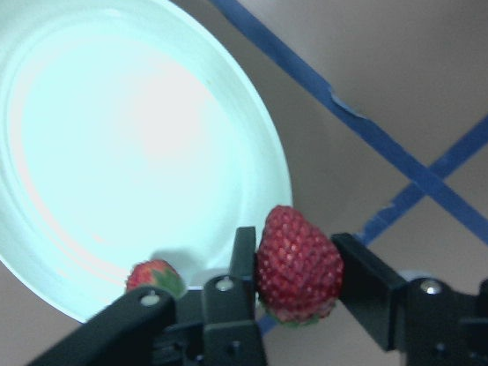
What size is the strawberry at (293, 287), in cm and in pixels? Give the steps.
Physical size ≈ 3.2 cm
Opposite edges: (284, 322), (311, 224)
Size in pixels = √((311 − 284)² + (322 − 224)²) = 102 px
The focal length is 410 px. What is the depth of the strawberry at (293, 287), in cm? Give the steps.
Depth = focal length × physical size / size in pixels = 410 × 3.2 / 102 = 12.9 cm
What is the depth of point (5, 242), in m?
0.25
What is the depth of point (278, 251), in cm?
13.0
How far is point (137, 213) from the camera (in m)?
0.24
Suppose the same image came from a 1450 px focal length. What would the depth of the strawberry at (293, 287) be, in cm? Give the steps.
Depth = focal length × physical size / size in pixels = 1450 × 3.2 / 102 = 45.5 cm
